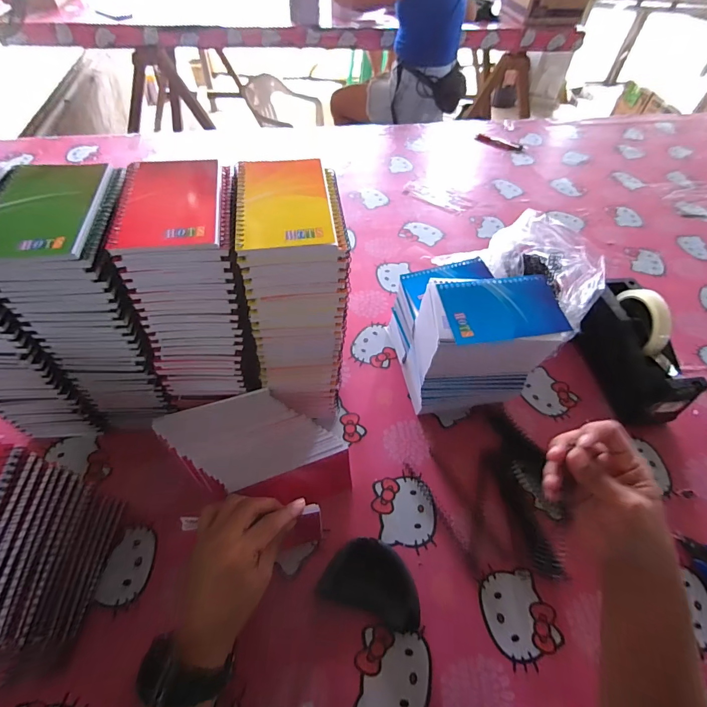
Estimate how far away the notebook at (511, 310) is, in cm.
42.2
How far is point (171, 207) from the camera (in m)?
0.33
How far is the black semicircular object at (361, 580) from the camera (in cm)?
40.8
